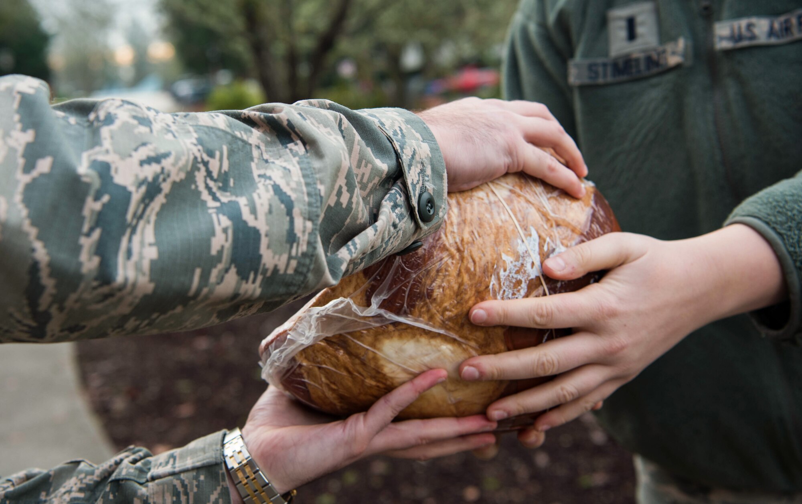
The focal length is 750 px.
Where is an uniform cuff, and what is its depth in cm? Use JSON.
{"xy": [416, 163], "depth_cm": 52.7}
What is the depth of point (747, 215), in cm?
59.9
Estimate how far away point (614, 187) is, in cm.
75.6
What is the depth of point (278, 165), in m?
0.462
